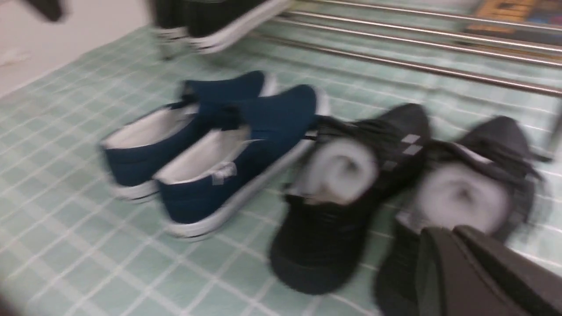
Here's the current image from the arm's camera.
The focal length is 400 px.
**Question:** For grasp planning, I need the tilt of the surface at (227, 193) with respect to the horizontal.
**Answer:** 88 deg

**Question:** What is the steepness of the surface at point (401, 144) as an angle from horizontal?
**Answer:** 46 deg

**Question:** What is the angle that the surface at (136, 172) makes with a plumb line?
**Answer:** 4 deg

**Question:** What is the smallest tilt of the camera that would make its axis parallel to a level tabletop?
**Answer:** 39 deg

